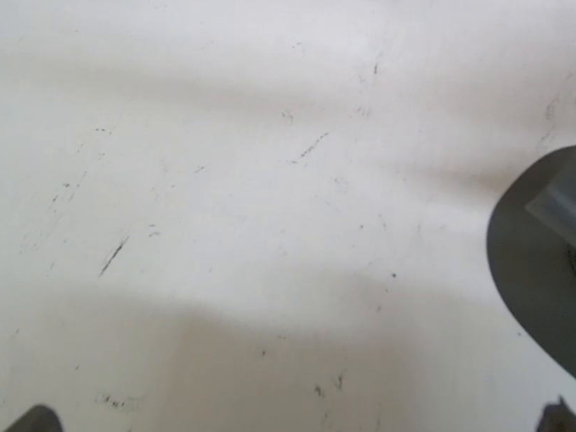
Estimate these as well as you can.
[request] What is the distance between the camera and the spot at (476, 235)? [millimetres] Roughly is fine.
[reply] 163
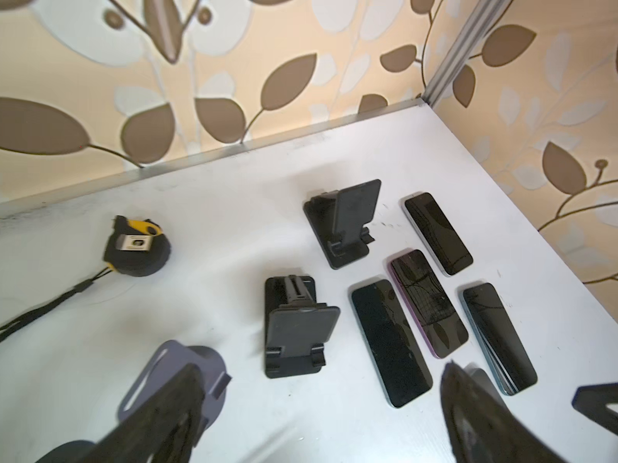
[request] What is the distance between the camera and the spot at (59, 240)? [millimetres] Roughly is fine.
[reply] 335
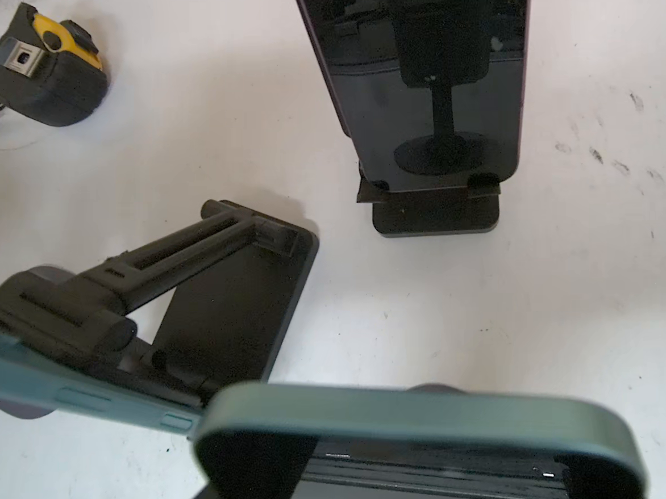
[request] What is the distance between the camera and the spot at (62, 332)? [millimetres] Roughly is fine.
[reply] 144
